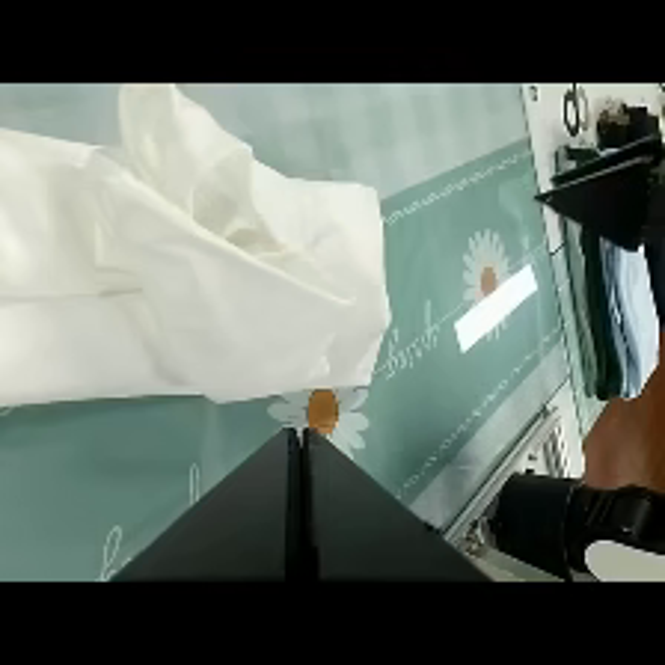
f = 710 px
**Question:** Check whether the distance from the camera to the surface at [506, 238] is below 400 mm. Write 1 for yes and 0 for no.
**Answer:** 0

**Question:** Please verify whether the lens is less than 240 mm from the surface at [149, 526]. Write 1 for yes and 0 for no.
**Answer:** 0

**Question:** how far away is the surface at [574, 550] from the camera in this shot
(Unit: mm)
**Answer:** 649 mm

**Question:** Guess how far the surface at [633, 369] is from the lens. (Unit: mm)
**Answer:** 988 mm

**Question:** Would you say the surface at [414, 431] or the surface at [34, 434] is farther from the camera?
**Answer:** the surface at [414, 431]

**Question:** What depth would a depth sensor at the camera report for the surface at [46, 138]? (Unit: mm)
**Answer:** 373 mm

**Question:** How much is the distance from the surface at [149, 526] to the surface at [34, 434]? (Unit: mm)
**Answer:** 93 mm

